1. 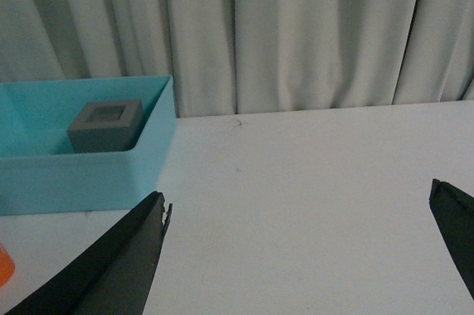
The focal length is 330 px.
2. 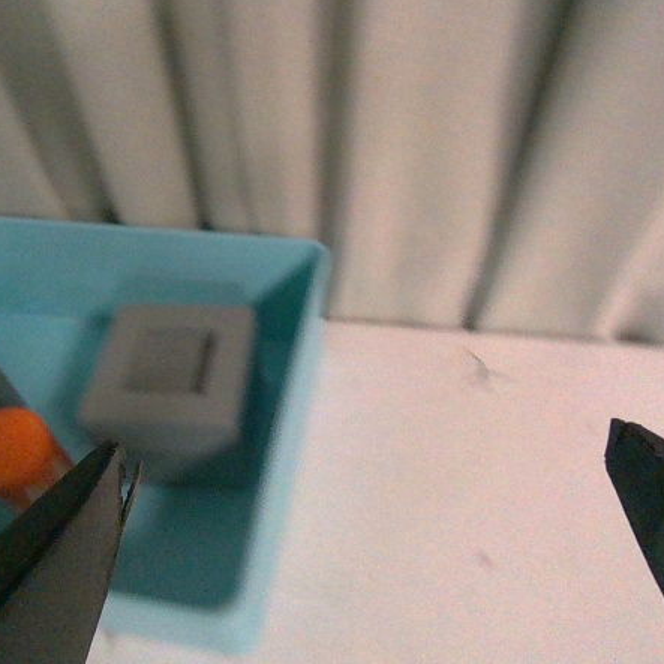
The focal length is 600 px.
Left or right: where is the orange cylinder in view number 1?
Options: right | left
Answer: left
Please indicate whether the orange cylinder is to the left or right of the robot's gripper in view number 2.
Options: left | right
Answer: left
